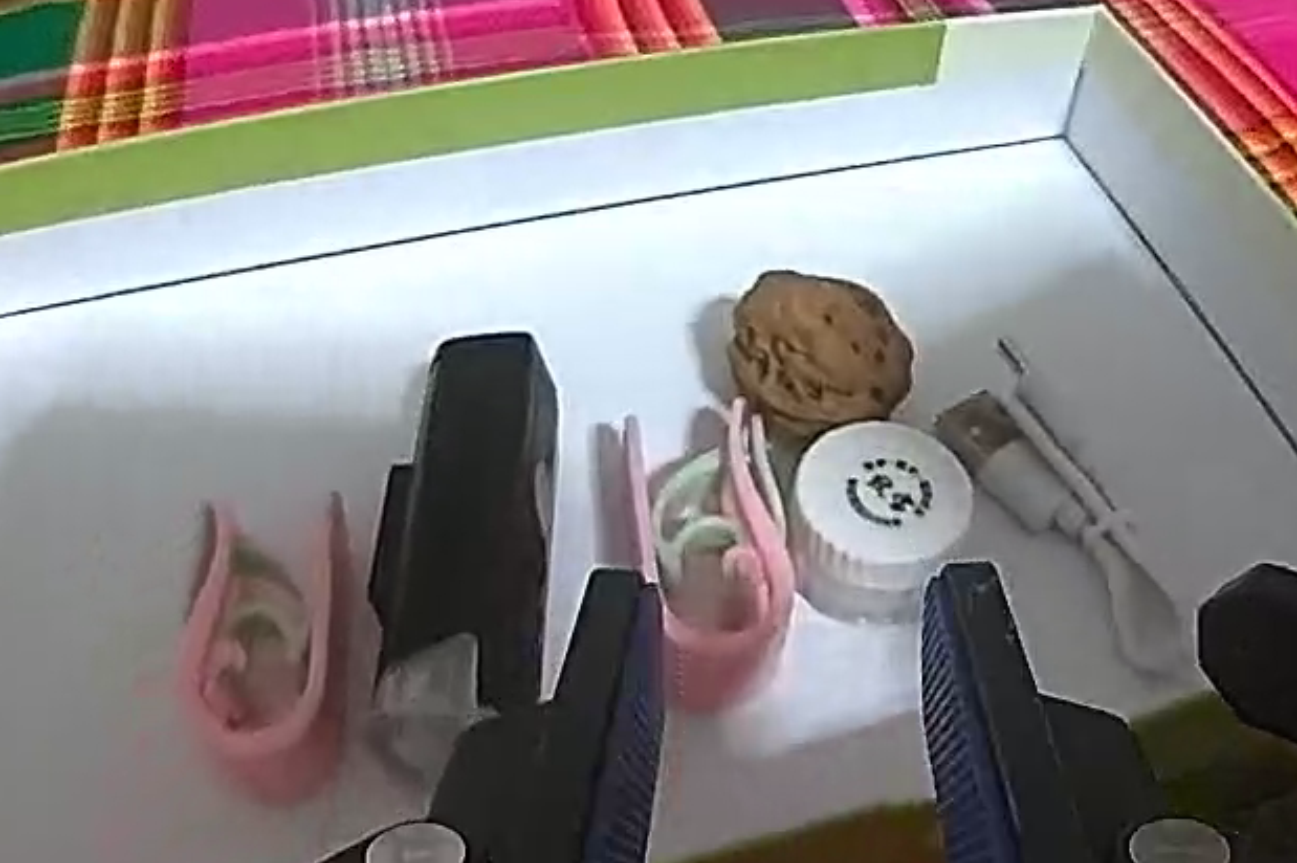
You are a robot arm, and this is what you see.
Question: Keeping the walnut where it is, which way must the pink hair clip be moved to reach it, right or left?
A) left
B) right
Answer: B) right

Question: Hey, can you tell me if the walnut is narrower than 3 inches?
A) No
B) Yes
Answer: B) Yes

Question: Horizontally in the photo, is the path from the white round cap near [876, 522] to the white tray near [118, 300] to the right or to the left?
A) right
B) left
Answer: B) left

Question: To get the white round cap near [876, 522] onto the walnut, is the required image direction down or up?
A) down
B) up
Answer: B) up

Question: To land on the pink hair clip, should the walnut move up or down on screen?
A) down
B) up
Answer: A) down

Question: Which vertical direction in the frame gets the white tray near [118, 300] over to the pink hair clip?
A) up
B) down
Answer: B) down

